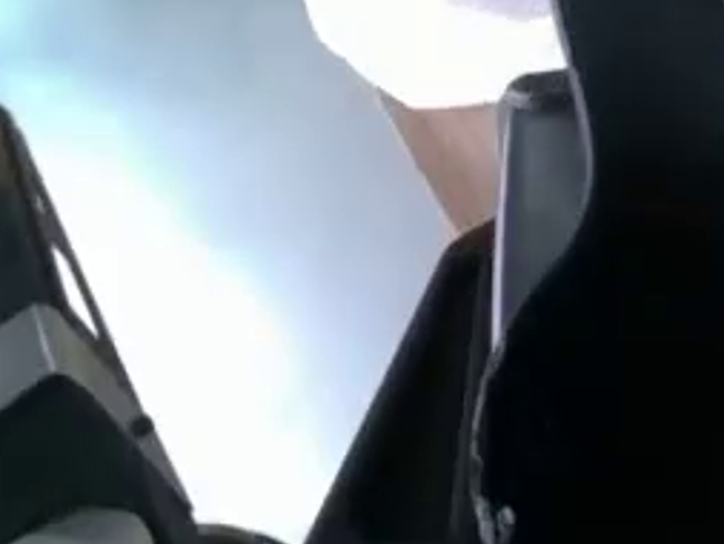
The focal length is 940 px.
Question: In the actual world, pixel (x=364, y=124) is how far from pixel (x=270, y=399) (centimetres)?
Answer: 53 cm

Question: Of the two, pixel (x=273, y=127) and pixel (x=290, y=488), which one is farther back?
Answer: pixel (x=273, y=127)

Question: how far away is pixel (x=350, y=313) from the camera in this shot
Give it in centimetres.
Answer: 166 cm

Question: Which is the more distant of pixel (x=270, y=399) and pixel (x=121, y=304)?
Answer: pixel (x=121, y=304)

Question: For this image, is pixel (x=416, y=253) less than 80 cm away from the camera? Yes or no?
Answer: no

